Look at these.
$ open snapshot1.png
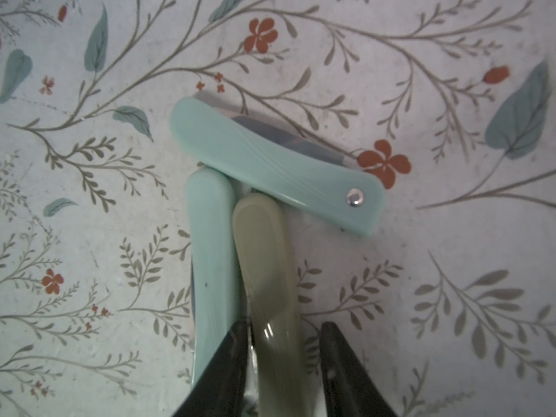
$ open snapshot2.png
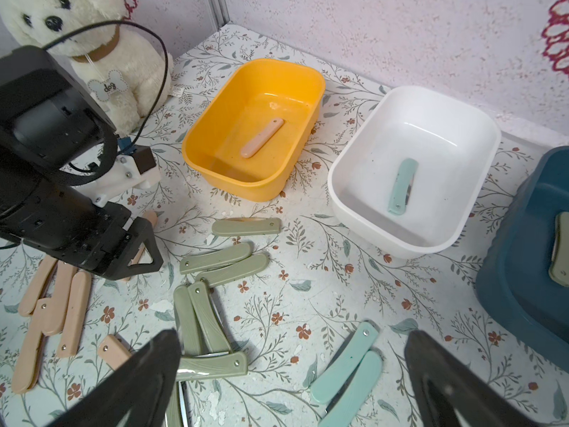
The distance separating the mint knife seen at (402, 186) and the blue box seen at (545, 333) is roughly 21.1 centimeters.
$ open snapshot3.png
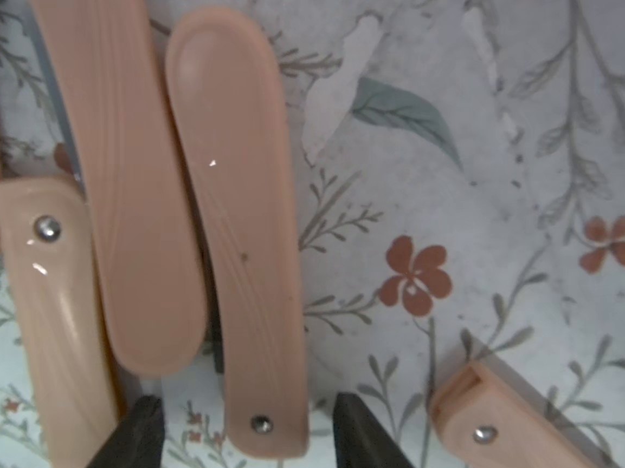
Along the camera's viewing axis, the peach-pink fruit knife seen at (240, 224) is 7.6 centimeters out.
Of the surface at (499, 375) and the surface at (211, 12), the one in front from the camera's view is the surface at (211, 12).
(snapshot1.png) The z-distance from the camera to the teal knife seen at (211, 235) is 10.6 centimeters.
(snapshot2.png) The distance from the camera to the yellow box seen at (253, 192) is 33.2 centimeters.
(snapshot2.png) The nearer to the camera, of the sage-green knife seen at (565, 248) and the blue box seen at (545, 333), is the blue box.
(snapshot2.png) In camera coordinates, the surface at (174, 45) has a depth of 61.3 centimeters.
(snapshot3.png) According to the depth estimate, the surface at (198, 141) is 7.1 centimeters from the camera.
